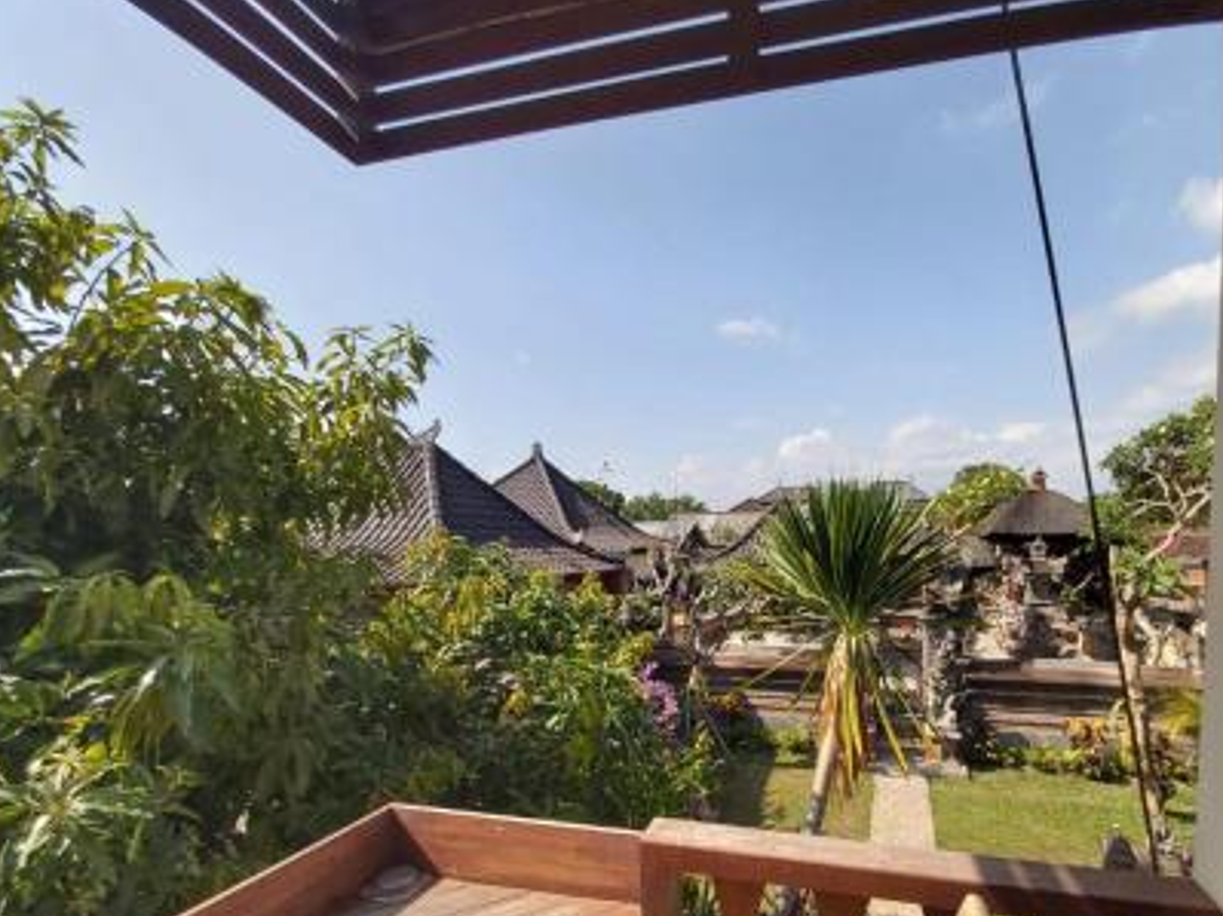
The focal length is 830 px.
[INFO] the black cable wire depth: 6.0 feet
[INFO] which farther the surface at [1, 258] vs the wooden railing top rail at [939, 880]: the surface at [1, 258]
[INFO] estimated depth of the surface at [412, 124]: 5.5 feet
